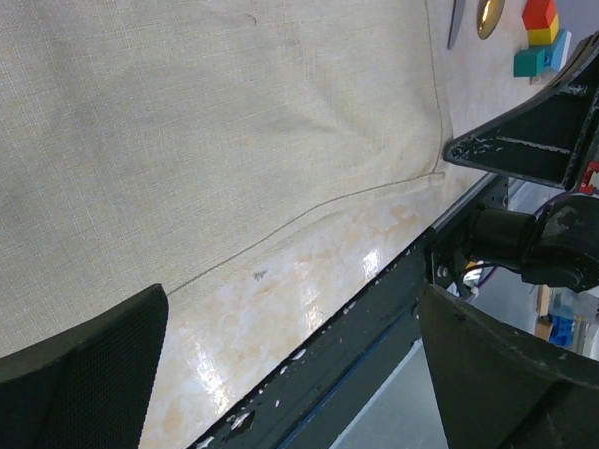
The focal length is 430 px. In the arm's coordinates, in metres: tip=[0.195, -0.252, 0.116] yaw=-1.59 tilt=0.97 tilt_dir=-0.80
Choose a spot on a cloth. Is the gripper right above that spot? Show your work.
Cloth: pixel (113, 144)
Spot straight below the gripper: (147, 242)
Gap right in the picture ≈ -0.014 m
Gap up in the picture ≈ 0.049 m
Picture right, in the arm's axes = (cos(yaw), sin(yaw)) = (cos(-1.59), sin(-1.59)) = (-0.019, -1.000)
Picture up, in the arm's axes = (-sin(yaw), cos(yaw)) = (1.000, -0.019)
Move = gap right * picture right + gap up * picture up = -0.014 * (-0.019, -1.000) + 0.049 * (1.000, -0.019) = (0.049, 0.013) m
Goal = tip + move = (0.195, -0.252) + (0.049, 0.013) = (0.244, -0.239) m
Distance to move = sqrt(0.049^2 + 0.013^2) = 0.051 m
Lined up (within 0.02 m)? 0.051 >= 0.02, so no
